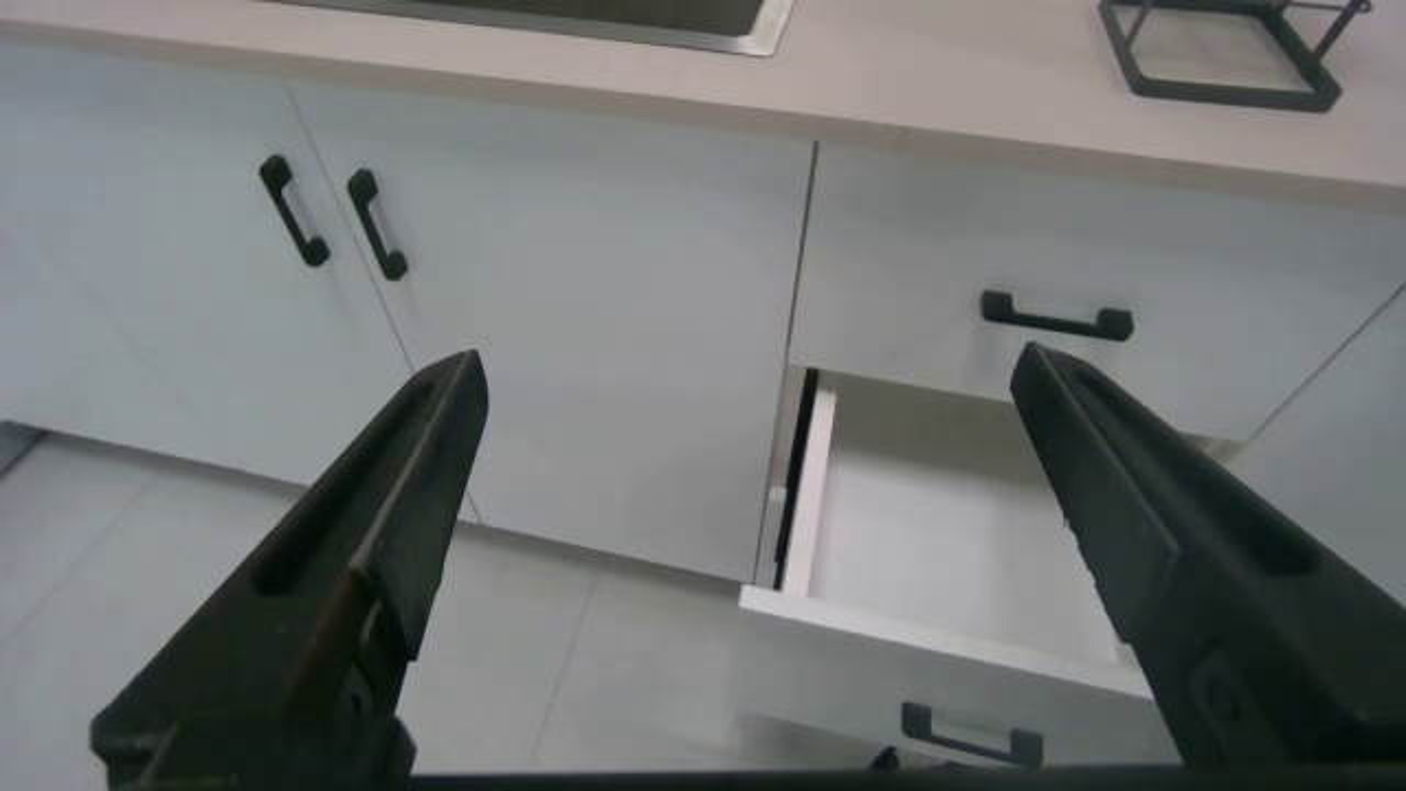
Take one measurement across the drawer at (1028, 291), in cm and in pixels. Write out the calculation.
Physical size ≈ 37.0 cm
Opposite edges: (803, 264), (1352, 332)
Size in the image = √((1352 - 803)² + (332 - 264)²) = 553 px
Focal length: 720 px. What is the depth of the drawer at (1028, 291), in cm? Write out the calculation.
Distance = focal length × physical size / size in the image = 720 × 37.0 / 553 = 48.2 cm
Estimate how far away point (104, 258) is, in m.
0.726
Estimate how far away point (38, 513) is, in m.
1.133
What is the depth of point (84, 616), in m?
1.039
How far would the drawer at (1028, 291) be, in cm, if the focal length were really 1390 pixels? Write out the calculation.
Distance = focal length × physical size / size in the image = 1390 × 37.0 / 553 = 93.0 cm
